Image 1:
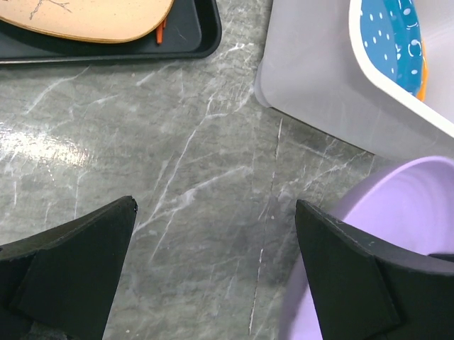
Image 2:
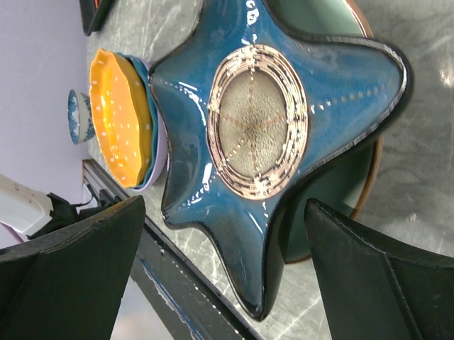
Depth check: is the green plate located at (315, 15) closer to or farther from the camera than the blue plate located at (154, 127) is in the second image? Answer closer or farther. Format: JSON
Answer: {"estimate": "closer"}
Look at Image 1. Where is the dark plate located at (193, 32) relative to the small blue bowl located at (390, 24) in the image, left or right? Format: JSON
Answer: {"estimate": "left"}
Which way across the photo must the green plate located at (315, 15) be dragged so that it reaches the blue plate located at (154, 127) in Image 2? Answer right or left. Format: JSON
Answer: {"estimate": "left"}
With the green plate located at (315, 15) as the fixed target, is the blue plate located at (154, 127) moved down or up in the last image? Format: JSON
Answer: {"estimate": "up"}
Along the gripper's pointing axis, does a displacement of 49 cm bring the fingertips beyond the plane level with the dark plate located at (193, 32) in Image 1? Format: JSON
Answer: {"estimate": true}
